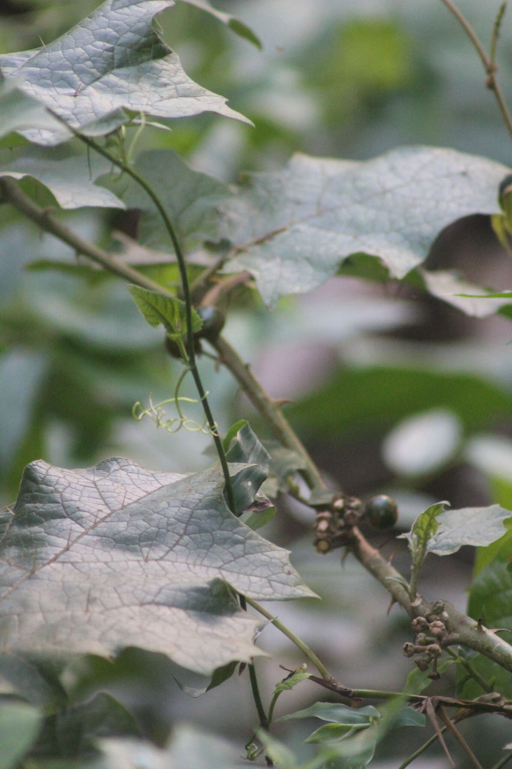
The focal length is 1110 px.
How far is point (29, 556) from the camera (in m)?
0.36
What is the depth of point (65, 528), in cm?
37.2
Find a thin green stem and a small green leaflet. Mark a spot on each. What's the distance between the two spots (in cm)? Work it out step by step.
Thin green stem: pixel (187, 305), depth ≈ 36.9 cm
Small green leaflet: pixel (164, 312), depth ≈ 37.5 cm
Offset in the image plane ≈ 0.8 cm
Depth offset = 37.5 - 36.9 = 0.6 cm
Total distance = √(offset in the image plane² + depth offset²) = √(0.8² + 0.6²) = 1.0 cm
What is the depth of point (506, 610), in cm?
41.8
